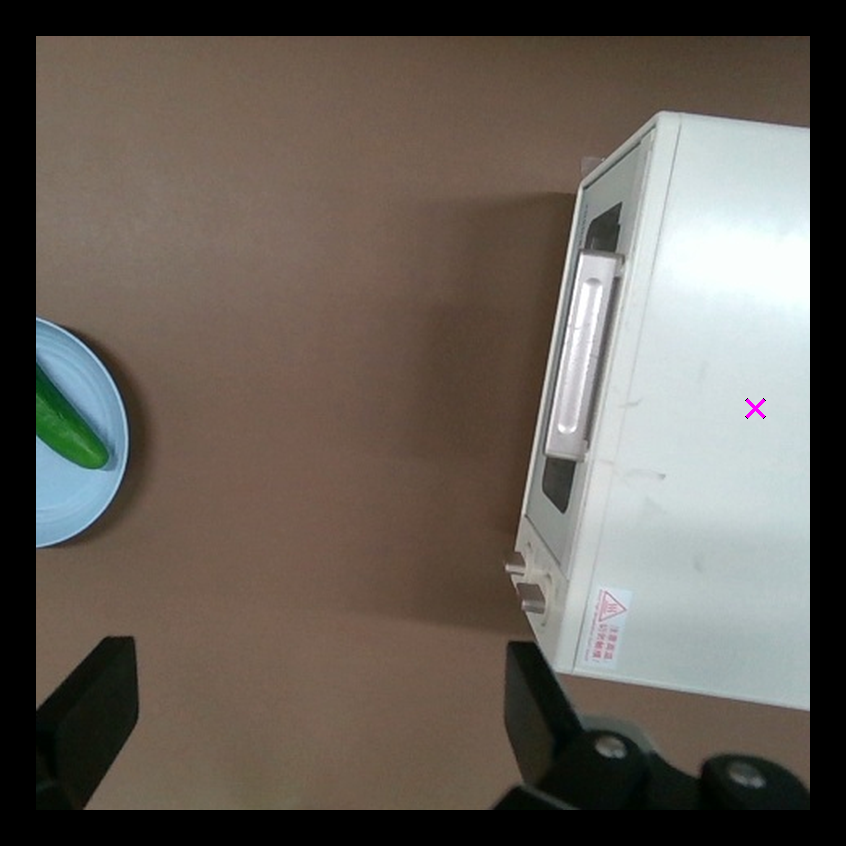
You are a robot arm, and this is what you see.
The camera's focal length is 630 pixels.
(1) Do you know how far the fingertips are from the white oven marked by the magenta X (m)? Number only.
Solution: 0.337
